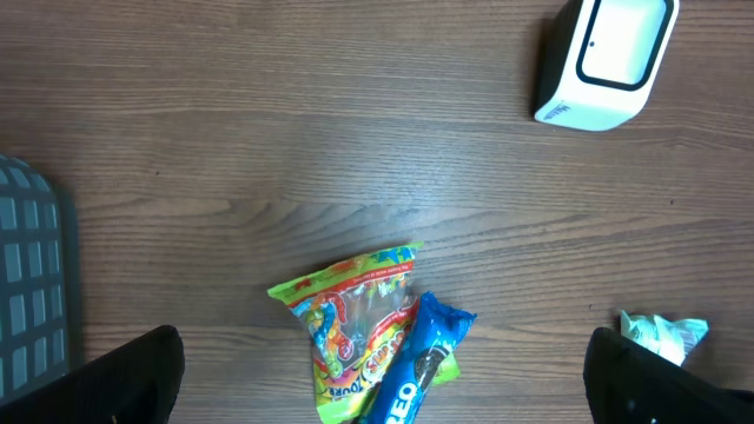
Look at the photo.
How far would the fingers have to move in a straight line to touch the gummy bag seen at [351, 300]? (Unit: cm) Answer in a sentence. The gummy bag seen at [351, 300] is 23.8cm away.
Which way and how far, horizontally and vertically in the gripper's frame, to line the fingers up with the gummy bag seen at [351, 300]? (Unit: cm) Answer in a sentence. It's 2.3cm to the left and 14.0cm down.
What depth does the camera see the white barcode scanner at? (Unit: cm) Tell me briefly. About 33.9cm.
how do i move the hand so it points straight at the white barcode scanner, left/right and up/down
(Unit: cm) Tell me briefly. Just 20.5cm to the right and 6.5cm up.
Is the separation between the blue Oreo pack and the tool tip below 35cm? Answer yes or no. Yes
